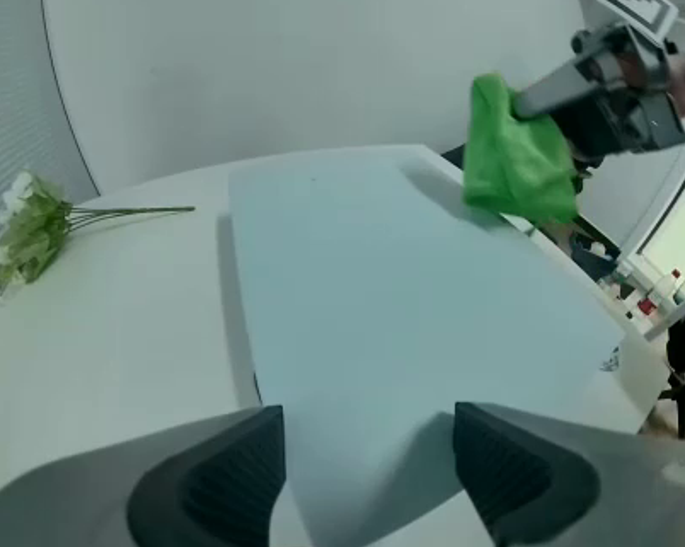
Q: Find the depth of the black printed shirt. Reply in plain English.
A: This photo doesn't show any black printed shirt.
Q: From where this photo was taken, how far away is the green cloth? Reply in plain English.
A: Its depth is about 7.1 inches.
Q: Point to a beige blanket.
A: This photo doesn't show any beige blanket.
